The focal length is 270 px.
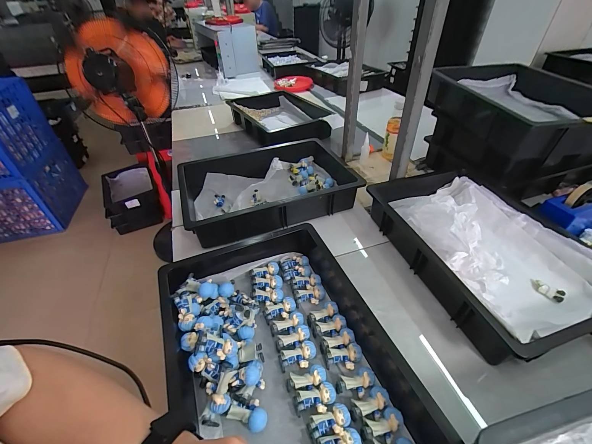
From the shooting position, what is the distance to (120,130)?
1555 mm

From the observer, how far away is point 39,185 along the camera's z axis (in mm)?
1729

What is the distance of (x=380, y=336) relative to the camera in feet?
1.551

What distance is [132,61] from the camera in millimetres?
1363

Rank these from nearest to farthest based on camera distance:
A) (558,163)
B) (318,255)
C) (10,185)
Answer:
(318,255)
(558,163)
(10,185)

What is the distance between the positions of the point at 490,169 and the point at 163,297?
2.648 ft

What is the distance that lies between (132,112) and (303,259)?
3.839ft

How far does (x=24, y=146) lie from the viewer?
5.718 feet

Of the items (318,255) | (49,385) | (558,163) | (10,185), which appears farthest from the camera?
(10,185)

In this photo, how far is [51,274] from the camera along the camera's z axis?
1.767 meters

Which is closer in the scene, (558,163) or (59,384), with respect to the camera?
(59,384)

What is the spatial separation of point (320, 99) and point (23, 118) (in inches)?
77.62

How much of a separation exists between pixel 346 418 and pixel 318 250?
306 millimetres

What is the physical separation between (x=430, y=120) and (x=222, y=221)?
0.711 m

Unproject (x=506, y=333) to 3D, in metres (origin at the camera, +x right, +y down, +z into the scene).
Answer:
(0.315, 0.167, 0.412)

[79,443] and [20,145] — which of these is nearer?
[79,443]

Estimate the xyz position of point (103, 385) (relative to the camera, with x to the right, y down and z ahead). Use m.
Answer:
(-0.182, 0.154, 0.259)

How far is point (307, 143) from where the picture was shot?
903 millimetres

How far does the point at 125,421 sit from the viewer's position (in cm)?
23.5

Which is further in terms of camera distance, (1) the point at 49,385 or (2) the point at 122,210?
(2) the point at 122,210

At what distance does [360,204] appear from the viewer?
2.649 ft

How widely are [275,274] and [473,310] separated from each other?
1.178 ft

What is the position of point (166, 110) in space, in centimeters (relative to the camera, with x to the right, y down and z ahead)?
(-78.5, -67.4, 165.7)
